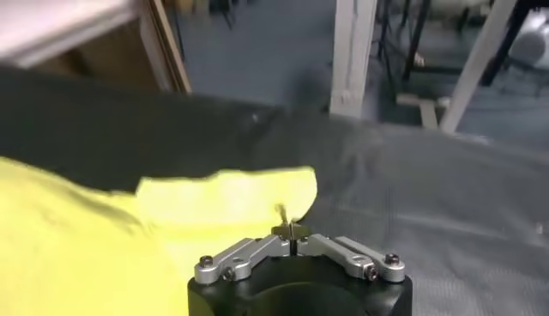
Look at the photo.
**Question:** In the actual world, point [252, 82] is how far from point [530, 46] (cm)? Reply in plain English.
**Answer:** In the real scene, point [252, 82] and point [530, 46] are separated by 190.9 cm, point to point.

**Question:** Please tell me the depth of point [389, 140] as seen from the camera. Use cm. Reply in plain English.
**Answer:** Looking through the camera, point [389, 140] is about 34.1 cm away.

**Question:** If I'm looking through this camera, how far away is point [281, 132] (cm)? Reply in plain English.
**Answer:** The depth of point [281, 132] is 36.8 cm.

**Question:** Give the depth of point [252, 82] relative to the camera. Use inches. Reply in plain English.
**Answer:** Along the camera's viewing axis, point [252, 82] is 82.2 in out.

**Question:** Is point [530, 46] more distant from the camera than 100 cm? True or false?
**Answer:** true

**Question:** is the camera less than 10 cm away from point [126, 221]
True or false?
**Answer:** false

